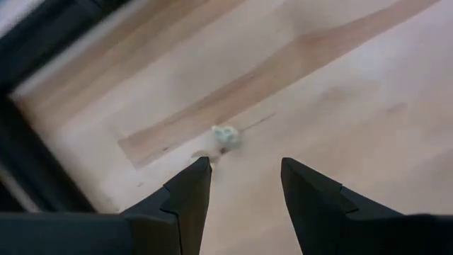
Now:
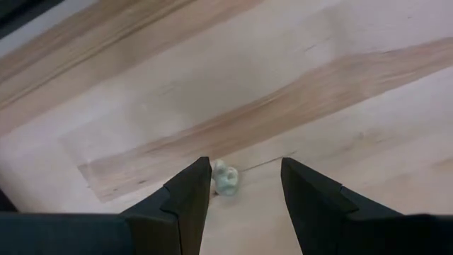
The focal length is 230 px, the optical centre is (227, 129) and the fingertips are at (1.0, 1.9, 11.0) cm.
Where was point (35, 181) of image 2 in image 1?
[87, 157]
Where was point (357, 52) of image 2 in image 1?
[310, 31]
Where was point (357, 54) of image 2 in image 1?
[310, 33]
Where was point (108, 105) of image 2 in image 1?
[137, 92]
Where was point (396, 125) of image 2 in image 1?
[351, 83]
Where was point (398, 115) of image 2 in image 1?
[350, 75]
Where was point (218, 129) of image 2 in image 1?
[219, 100]
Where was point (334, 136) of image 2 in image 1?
[305, 96]
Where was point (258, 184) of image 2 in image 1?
[255, 139]
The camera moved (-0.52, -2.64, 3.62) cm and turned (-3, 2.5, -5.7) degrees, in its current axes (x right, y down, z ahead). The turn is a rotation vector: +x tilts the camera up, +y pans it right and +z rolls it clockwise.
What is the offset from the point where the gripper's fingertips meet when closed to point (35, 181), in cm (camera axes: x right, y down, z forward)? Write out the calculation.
Same point in image 1: (87, 157)
Lens distortion: small
Without the rotation = (87, 157) rotated by (3, -2.5, 5.7) degrees = (72, 131)
Parallax in y = 131 − 181 = -50 px
Pixels from centre = 131 − 129 = 2 px
Depth = (focal length × move down − pixels from centre × move ahead) ÷ parallax = (230 × (-2.64) − 2 × 3.62) ÷ (-50) = (-607.2 − 7.24) ÷ (-50) = -614.44 ÷ (-50) = 12.3 cm
Right of the camera = (x − centre x) × depth ÷ focal length = (35 − 227) × 12.3 ÷ 230 = -10.3 cm
Down from the camera = (y − centre y) × depth ÷ focal length = (181 − 129) × 12.3 ÷ 230 = 2.8 cm
From the fingertips = (right, down, depth) − fingertips = (-10.3, 2.8, 12.3) − (1.0, 1.9, 11.0) = (-11.3, 0.9, 1.3) cm
If I closed now, would that point be between the fingertips? no
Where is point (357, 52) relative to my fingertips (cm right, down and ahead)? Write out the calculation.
Same point in image 1: (310, 31)
Lens distortion: small
Without the rotation = (310, 31) rotated by (3, -2.5, 5.7) degrees = (311, 27)
Parallax in x = 311 − 357 = -46 px
Pixels from centre = 311 − 227 = 84 px
Depth = (focal length × move right − pixels from centre × move ahead) ÷ parallax = (230 × (-0.52) − 84 × 3.62) ÷ (-46) = (-119.6 − 304.08) ÷ (-46) = -423.68 ÷ (-46) = 9.2 cm
Right of the camera = (x − centre x) × depth ÷ focal length = (357 − 227) × 9.2 ÷ 230 = 5.2 cm
Down from the camera = (y − centre y) × depth ÷ focal length = (52 − 129) × 9.2 ÷ 230 = -3.1 cm
From the fingertips = (right, down, depth) − fingertips = (5.2, -3.1, 9.2) − (1.0, 1.9, 11.0) = (4.2, -5.0, -1.8) cm
If I closed now, would that point be between the fingertips? no
